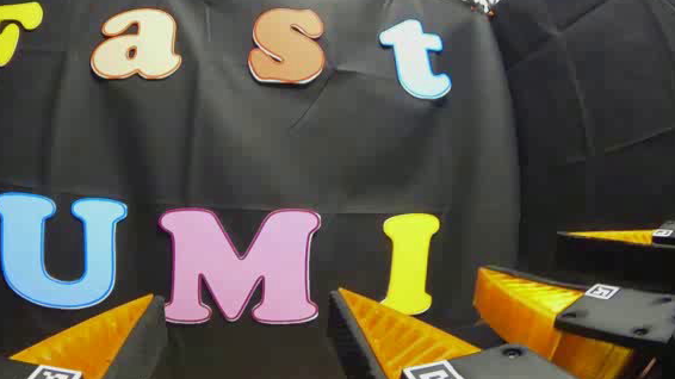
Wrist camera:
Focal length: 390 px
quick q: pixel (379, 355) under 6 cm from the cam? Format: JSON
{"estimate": false}
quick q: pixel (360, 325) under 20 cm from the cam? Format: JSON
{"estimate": true}
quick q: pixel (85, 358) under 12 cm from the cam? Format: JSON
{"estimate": true}
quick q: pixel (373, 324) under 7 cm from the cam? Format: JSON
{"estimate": false}
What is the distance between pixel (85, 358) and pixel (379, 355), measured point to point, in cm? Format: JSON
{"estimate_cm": 8.2}
